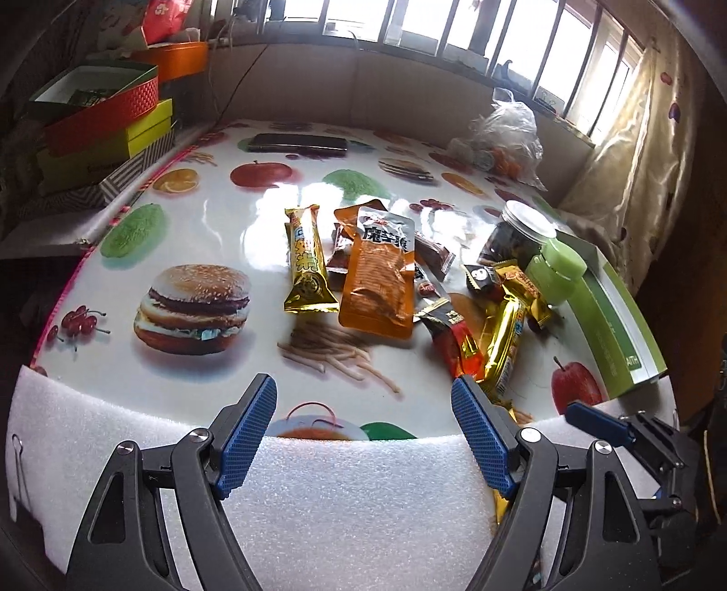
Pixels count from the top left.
Input: quick q: the red pack @ (459, 346) farther from cam than the plastic bag @ (505, 132)?
Output: No
Input: i need the depth for the foam @ (359, 500)
Output: 12 centimeters
Input: Please compute the straight-line distance between the red pack @ (459, 346) and the orange pouch @ (380, 277).
Output: 8 centimeters
Input: How far into the scene is the orange pouch @ (380, 277), counting from the camera?
Output: 21 centimeters
Input: Please tell me the depth of the gold bar @ (307, 264) as seen from the camera.
Output: 19 centimeters
Input: How far back from the lens is the spot at (415, 492)?
Output: 13 centimeters
Input: Looking at this photo, what's the depth of the spot at (364, 156)?
Output: 42 centimeters
